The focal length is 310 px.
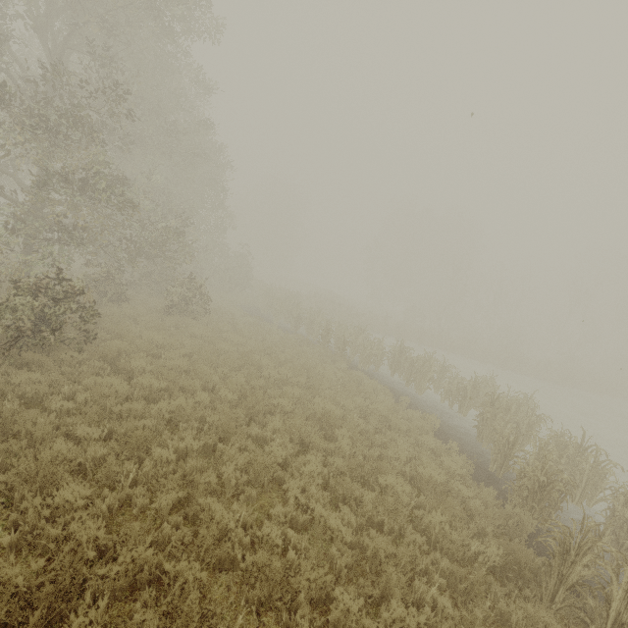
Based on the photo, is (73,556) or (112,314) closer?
(73,556)

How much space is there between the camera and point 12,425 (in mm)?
5602

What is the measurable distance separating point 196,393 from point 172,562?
16.8 feet

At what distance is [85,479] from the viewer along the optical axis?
5.35 m

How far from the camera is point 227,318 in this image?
1794 cm

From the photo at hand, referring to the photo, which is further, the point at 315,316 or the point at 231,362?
the point at 315,316

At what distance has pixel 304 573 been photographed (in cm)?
434

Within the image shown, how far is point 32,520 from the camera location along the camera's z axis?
13.5 ft

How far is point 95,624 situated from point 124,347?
7850 mm

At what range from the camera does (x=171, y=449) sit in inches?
229

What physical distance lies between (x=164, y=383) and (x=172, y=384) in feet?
0.85

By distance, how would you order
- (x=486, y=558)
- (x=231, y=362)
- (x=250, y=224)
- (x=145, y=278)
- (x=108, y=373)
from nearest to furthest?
(x=486, y=558)
(x=108, y=373)
(x=231, y=362)
(x=145, y=278)
(x=250, y=224)

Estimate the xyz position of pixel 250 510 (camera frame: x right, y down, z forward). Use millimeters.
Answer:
(-1101, 3422, 5461)

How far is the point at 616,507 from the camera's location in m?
7.32

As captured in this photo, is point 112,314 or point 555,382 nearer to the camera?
point 112,314

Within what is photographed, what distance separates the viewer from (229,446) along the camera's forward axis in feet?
20.3

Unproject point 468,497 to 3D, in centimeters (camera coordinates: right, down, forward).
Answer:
(366, 436, 745)

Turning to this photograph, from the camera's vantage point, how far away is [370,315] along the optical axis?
30.7m

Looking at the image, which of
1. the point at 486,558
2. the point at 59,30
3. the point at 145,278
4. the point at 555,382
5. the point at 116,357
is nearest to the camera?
the point at 486,558

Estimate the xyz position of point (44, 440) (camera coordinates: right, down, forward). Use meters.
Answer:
(-4.84, 2.26, 5.64)
